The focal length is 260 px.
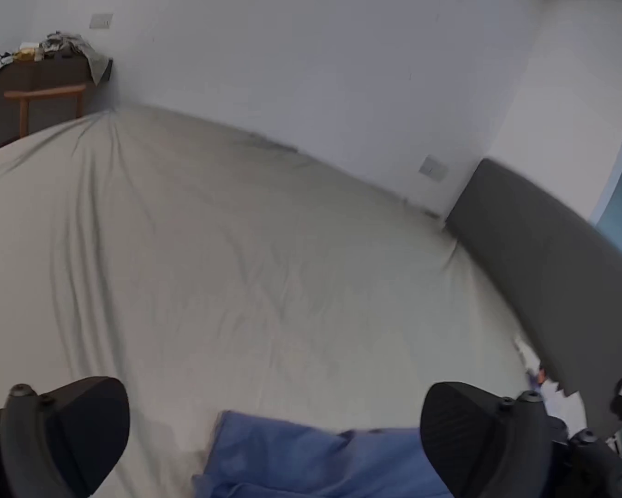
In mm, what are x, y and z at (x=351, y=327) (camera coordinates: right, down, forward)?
(81, 152, 493)

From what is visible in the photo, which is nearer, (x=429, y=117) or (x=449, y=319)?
(x=449, y=319)

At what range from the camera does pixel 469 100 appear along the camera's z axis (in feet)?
3.938

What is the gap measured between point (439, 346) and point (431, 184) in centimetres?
117.9

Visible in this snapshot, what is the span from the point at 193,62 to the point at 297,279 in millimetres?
1314

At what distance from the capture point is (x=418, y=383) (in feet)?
1.470

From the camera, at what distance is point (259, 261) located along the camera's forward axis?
1.731 ft

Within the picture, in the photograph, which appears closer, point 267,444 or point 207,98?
point 267,444

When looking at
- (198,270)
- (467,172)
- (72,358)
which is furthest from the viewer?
(467,172)

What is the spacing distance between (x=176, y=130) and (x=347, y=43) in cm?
95.0

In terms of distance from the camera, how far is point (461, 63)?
1091mm

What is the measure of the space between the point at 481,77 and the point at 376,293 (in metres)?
1.469

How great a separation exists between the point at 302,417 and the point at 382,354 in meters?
0.224

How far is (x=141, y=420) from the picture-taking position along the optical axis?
8.27 inches

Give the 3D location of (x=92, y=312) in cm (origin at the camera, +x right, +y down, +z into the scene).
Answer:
(-29.6, 8.8, 26.9)

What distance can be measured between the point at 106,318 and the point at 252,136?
1.263 meters

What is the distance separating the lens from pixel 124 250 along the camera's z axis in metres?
0.377

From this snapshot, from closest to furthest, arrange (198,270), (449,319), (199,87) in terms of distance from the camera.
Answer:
1. (198,270)
2. (449,319)
3. (199,87)

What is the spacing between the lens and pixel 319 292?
0.536 metres

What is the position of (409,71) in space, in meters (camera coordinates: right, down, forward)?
(0.548, -0.933, 1.139)

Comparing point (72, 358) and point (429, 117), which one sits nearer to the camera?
point (72, 358)

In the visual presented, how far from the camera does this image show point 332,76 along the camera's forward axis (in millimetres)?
1164

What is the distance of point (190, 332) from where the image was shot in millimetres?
331
